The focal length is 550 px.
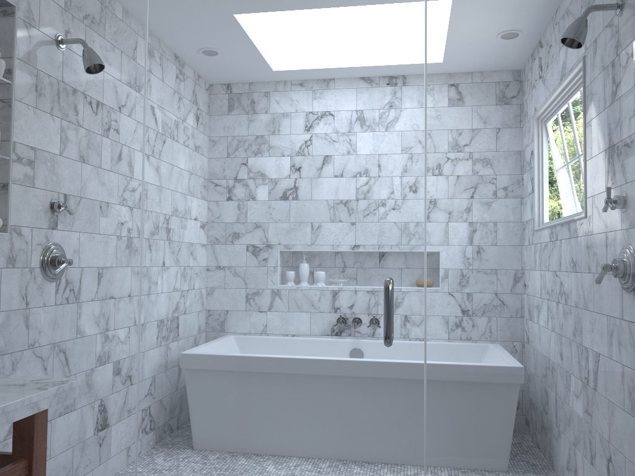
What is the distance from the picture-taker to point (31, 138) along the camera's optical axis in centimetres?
487

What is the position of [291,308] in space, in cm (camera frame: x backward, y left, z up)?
(-555, 26, -72)

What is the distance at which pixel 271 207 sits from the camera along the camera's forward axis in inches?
237

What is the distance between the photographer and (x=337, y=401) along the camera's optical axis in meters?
4.44

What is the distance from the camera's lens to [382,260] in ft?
19.0

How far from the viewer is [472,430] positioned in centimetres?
439

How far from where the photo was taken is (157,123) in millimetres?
5793

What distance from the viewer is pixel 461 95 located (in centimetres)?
638

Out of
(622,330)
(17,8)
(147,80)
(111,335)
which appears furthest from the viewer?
(147,80)

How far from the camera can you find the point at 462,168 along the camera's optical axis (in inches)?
239

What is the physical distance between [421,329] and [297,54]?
3.49 metres

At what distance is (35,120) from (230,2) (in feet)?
7.66

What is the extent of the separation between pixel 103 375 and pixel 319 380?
1724 millimetres

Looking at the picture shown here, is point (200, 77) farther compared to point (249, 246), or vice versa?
point (200, 77)

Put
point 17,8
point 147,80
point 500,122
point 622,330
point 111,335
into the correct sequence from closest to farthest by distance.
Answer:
1. point 622,330
2. point 111,335
3. point 17,8
4. point 147,80
5. point 500,122

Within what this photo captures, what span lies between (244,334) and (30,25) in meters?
3.61

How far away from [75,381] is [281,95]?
17.9 ft

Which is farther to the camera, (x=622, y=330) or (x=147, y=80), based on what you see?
(x=147, y=80)

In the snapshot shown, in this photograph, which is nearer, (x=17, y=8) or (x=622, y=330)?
(x=622, y=330)

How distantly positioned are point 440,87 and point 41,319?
482 centimetres

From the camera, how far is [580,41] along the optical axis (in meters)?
4.92

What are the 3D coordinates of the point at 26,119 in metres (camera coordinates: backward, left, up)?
(-4.91, 2.60, 1.06)

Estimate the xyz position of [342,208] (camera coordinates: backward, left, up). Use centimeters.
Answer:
(-596, -27, 32)
